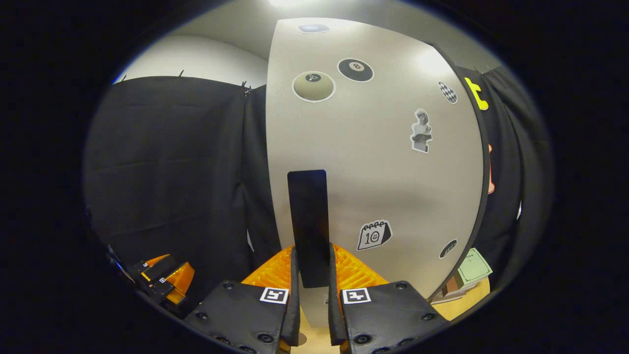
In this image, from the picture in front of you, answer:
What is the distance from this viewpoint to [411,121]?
151mm

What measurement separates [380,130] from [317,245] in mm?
142

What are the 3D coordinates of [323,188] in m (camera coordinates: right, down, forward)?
(0.006, 0.006, 0.117)

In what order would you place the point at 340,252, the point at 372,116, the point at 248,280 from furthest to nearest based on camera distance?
1. the point at 372,116
2. the point at 340,252
3. the point at 248,280

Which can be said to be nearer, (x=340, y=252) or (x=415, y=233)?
(x=340, y=252)

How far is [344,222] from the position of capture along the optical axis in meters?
0.159

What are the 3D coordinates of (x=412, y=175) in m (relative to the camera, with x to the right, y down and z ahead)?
(0.112, -0.006, 0.156)

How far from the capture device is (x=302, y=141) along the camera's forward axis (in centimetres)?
14.9

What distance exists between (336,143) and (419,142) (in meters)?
0.105

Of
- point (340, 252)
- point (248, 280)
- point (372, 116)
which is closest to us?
point (248, 280)

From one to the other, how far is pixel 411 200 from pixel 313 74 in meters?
0.201

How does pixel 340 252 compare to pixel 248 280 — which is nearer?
pixel 248 280

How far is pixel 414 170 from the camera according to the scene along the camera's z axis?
156mm

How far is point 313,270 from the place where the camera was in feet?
0.401

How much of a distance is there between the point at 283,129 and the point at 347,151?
0.069m

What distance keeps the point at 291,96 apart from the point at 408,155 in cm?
14.9

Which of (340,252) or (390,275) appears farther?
(390,275)

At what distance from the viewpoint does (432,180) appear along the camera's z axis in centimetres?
15.8

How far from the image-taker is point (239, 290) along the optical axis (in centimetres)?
5.9

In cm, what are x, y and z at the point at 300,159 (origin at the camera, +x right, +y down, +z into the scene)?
(-1.5, -2.4, 15.0)

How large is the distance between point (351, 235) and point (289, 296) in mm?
113

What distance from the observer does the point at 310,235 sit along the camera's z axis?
118mm

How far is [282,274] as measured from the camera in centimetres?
8.7
